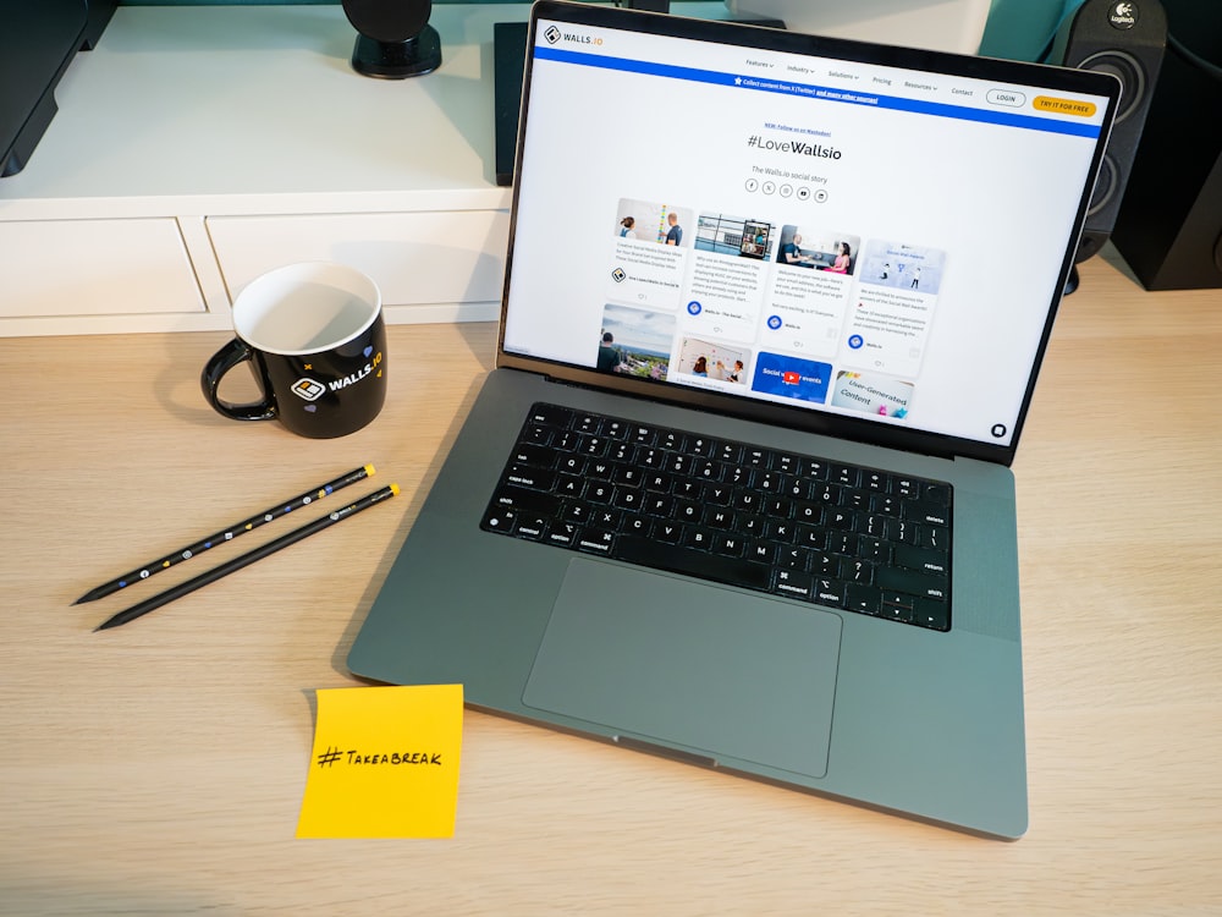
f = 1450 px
Which measures more along its longest side: the space bar key near (692, 563) or the laptop keyboard? Return JSON. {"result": "laptop keyboard"}
What size is the black pencil near (246, 558) along its longest edge? Report lengths in cm. No need to be exact. Return JSON. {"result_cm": 19}
Estimate how far from the lens the yellow sticky note is. Report lengths in cm. No need to be exact. Return JSON. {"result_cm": 73}
